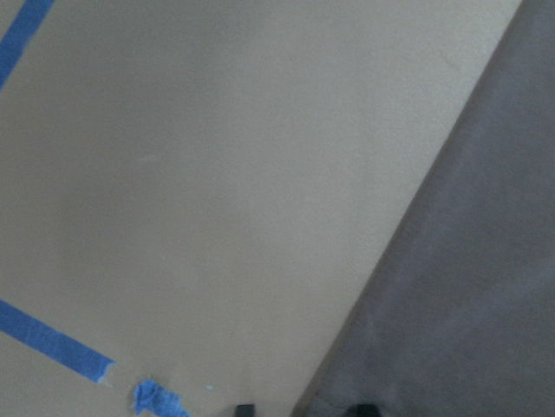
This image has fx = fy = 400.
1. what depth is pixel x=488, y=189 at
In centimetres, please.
Approximately 16.3 centimetres.
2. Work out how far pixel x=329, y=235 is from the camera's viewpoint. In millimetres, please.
Looks like 159 millimetres.
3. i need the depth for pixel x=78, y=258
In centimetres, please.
Depth: 15.5 centimetres.
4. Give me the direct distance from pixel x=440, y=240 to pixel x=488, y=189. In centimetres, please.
About 2.8 centimetres, straight-line.
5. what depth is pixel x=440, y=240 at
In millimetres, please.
Depth: 161 millimetres.
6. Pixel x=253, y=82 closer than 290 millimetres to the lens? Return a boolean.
True
